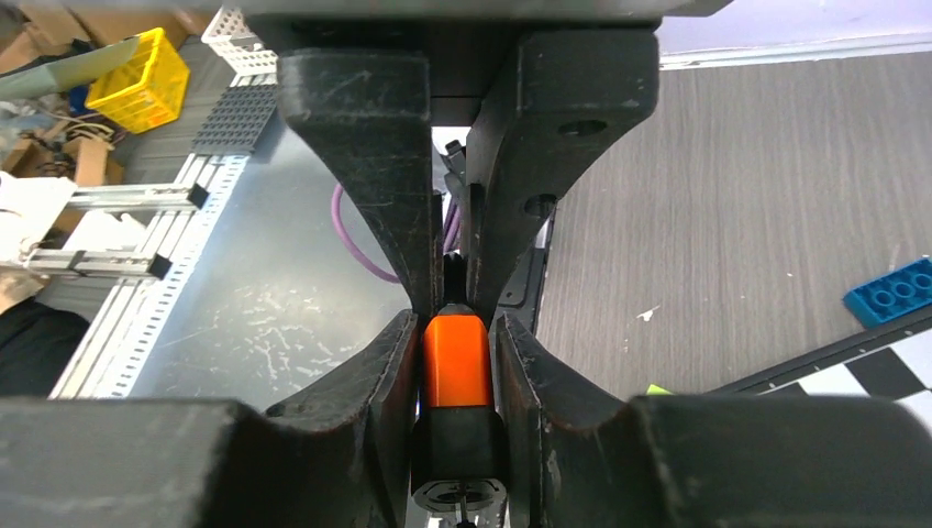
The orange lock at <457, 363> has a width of 0.016 meters.
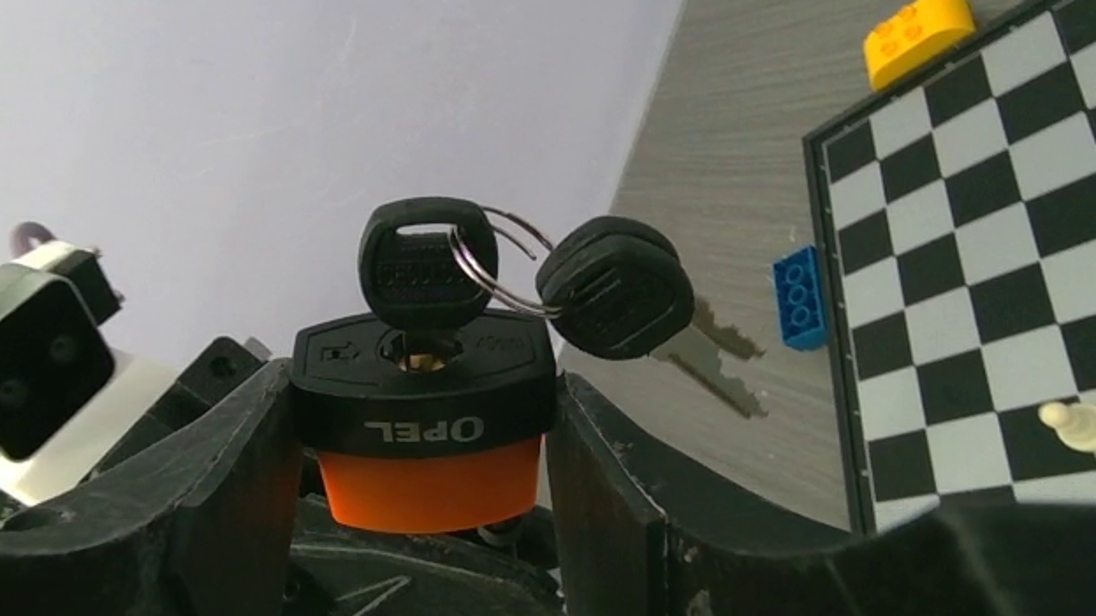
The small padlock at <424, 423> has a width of 0.046 meters.
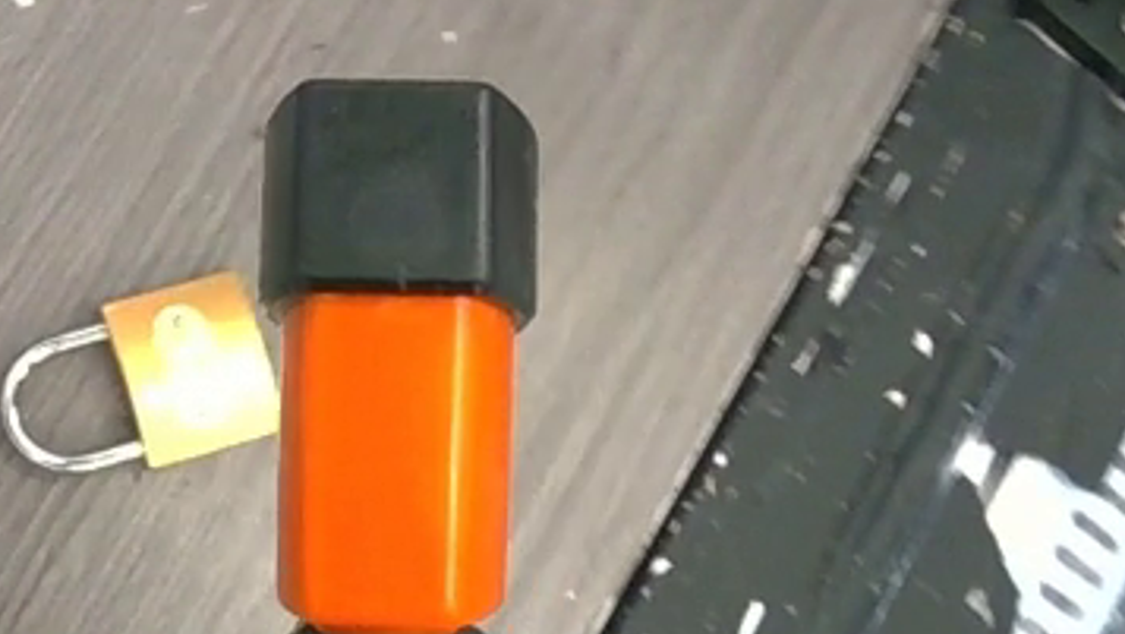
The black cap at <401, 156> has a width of 0.020 meters.
